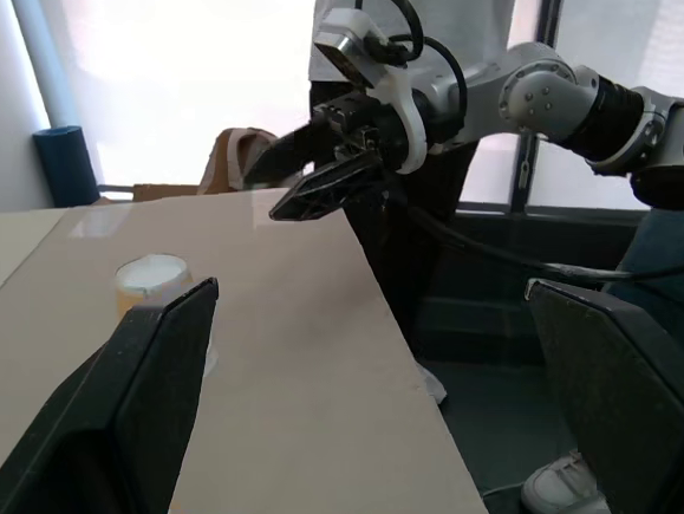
how much further is pixel (656, 184) than pixel (135, 291) from the cam
Round it. 2 inches
Estimate the camera's range to pixel (638, 377). Round it. 3 inches
Relative to pixel (336, 332), how far back does pixel (111, 232) sit? Round it. 8 inches
Along the viewing direction, how far away is pixel (345, 138)? Round it. 14 inches
Is pixel (191, 377) more than 7 inches from where the picture was taken? No
